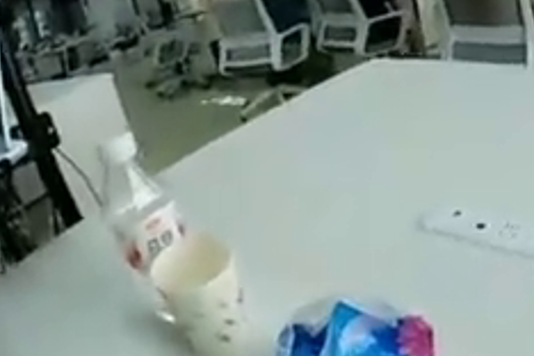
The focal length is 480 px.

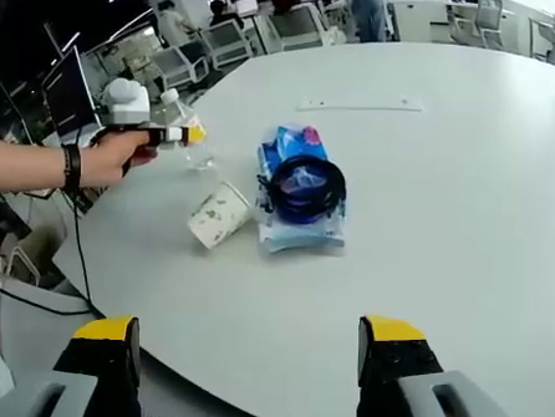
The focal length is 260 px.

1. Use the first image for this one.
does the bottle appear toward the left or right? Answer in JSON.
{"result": "left"}
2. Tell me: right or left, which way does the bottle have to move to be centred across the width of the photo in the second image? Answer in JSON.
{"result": "right"}
